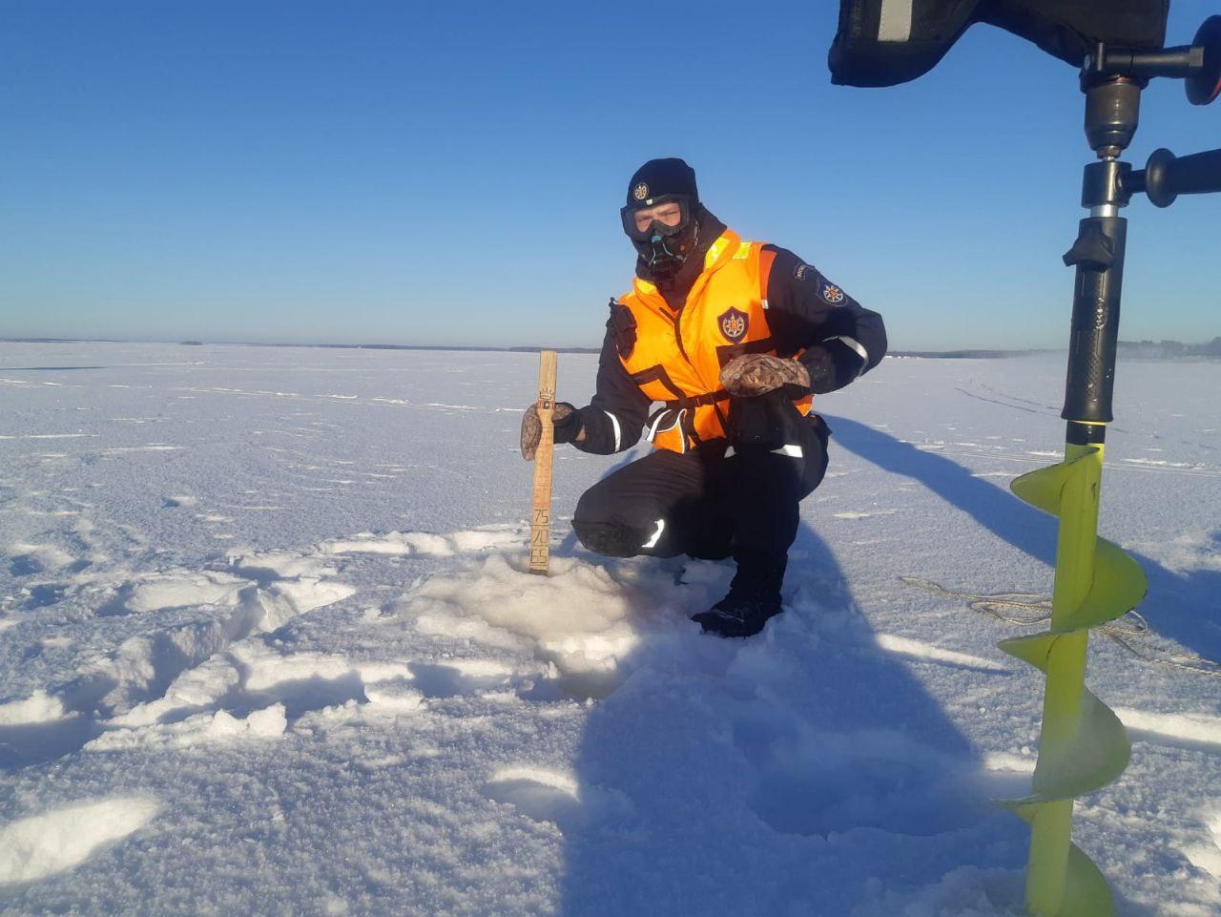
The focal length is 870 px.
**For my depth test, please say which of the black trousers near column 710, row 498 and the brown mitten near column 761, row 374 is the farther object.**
the black trousers

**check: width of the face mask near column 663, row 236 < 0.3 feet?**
no

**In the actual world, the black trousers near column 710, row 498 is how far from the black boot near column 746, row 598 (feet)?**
1.7 feet

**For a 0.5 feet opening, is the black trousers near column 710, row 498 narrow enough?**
no

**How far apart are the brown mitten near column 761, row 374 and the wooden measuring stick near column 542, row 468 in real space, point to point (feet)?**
2.3 feet

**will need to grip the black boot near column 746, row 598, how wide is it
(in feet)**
0.4 feet

